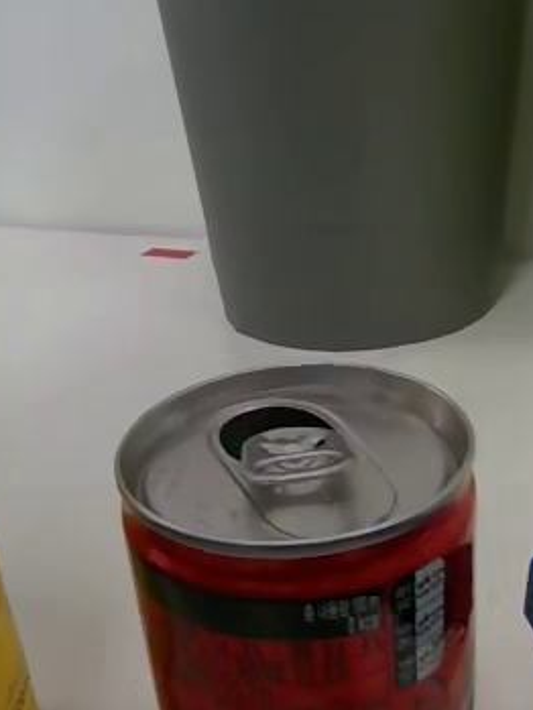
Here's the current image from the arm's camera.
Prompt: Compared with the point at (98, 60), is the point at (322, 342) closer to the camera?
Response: Yes

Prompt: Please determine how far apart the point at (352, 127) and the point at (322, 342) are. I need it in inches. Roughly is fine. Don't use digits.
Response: Four inches

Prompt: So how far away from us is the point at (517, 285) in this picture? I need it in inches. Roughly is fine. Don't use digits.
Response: Nineteen inches

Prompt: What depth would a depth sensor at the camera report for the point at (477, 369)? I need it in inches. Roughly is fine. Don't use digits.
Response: Fifteen inches

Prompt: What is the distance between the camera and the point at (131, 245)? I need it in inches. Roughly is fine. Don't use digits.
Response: Twenty-five inches

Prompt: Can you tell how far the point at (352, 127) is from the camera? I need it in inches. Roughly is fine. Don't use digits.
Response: Fourteen inches

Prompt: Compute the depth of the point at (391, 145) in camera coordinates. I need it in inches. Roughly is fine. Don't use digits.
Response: Fourteen inches

